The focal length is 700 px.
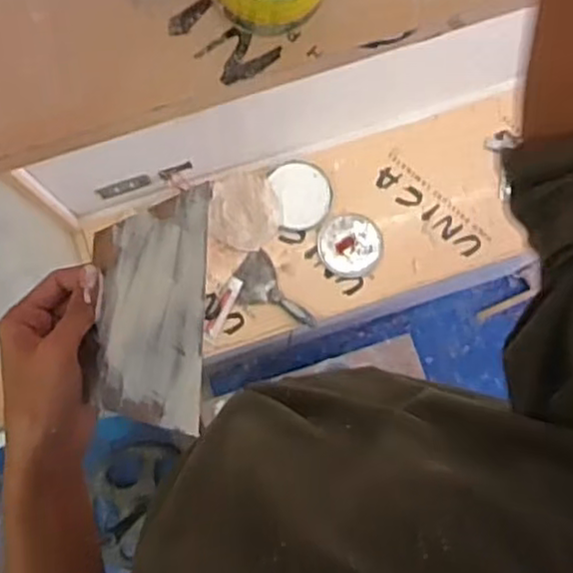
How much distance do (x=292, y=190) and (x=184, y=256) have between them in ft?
4.329

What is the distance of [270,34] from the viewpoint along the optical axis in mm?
615

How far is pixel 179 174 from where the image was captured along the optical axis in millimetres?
1621

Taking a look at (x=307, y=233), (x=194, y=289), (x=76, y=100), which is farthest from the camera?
(x=307, y=233)

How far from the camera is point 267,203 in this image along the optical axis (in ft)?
5.604

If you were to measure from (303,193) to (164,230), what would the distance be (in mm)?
1302

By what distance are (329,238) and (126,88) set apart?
112.5 cm

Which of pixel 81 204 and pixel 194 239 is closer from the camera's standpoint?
pixel 194 239

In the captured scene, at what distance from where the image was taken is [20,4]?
607 millimetres

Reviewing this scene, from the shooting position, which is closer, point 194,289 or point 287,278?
point 194,289

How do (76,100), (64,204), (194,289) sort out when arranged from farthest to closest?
(64,204), (76,100), (194,289)

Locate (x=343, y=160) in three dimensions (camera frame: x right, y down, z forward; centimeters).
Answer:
(14.2, -31.2, 172.7)

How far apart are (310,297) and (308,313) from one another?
0.057 m

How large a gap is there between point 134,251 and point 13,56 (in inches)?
11.19

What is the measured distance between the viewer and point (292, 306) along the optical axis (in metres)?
1.646

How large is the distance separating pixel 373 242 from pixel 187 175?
0.478 m

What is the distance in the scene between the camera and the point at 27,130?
60.3cm

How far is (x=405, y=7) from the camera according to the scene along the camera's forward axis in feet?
2.055

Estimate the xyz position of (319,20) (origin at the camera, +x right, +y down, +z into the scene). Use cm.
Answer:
(3.0, -23.5, 61.9)

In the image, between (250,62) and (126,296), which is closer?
(126,296)

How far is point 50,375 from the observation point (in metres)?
0.411

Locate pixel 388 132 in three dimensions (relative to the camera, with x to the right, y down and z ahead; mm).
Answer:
(252, -380, 1725)

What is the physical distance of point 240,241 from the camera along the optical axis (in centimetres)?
170.4
